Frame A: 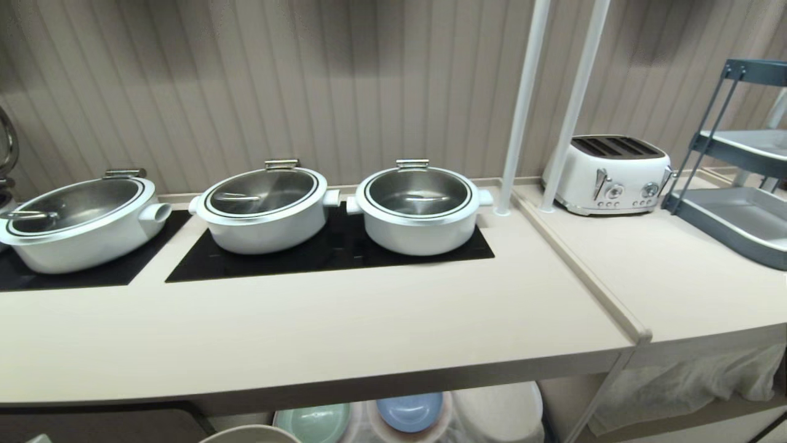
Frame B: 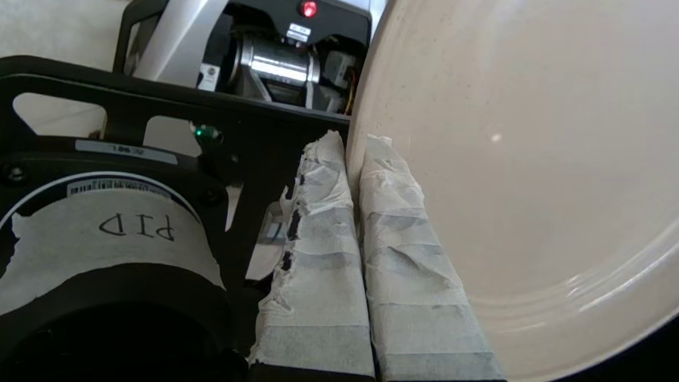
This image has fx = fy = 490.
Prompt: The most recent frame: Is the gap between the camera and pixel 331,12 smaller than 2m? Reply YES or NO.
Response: YES

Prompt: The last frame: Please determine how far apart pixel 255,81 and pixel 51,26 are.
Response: 0.44m

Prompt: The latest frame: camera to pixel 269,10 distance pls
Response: 0.84m

